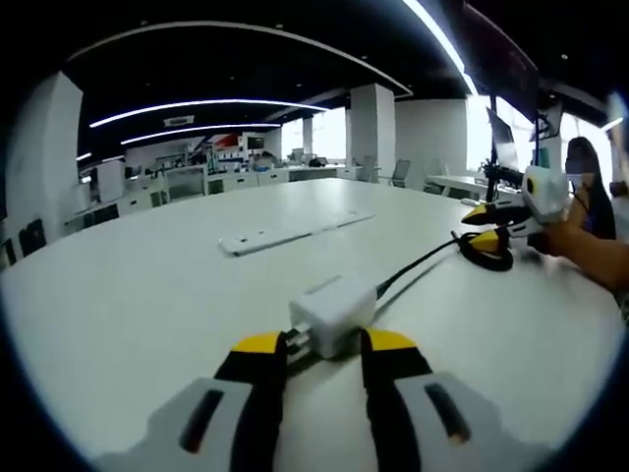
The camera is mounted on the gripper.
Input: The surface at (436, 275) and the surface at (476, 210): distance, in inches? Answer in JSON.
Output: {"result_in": 6.3}
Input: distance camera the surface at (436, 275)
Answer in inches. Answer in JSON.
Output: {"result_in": 7.8}
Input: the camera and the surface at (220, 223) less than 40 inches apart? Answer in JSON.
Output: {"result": true}
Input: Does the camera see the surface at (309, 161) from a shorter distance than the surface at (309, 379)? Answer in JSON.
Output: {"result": false}
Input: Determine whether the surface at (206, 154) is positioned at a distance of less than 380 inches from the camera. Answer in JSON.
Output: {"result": true}
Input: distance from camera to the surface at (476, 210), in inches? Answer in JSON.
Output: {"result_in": 10.2}
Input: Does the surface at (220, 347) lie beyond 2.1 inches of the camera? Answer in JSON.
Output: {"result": true}
